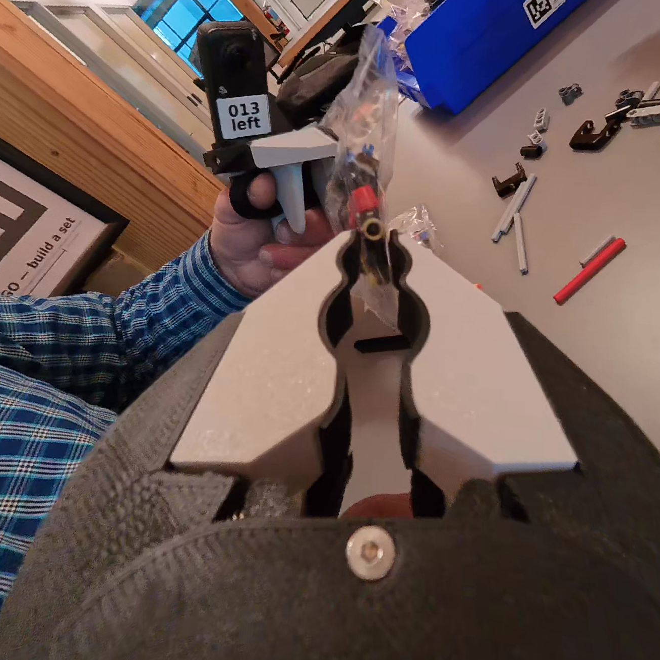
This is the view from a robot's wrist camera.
farthest of the surface at (182, 442) and the surface at (359, 87) = The surface at (359, 87)
more remote of the surface at (215, 385) and the surface at (488, 580) = The surface at (215, 385)
larger camera distance the surface at (584, 279) or the surface at (355, 354) = The surface at (355, 354)
the surface at (456, 451) observed depth = 6.8cm
distance between the surface at (355, 354) and the surface at (584, 279) = 17.3cm
